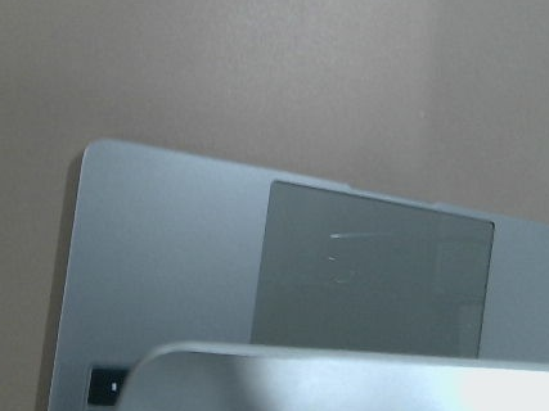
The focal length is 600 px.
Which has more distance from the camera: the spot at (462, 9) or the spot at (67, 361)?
That would be the spot at (462, 9).
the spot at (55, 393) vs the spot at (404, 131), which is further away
It's the spot at (404, 131).
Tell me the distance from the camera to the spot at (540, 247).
35.1 centimetres or so.
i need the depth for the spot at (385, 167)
Its depth is about 31.5 centimetres.
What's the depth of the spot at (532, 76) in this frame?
It's 35.8 centimetres away.
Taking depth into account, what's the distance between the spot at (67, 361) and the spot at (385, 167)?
Somewhere around 18.1 centimetres.
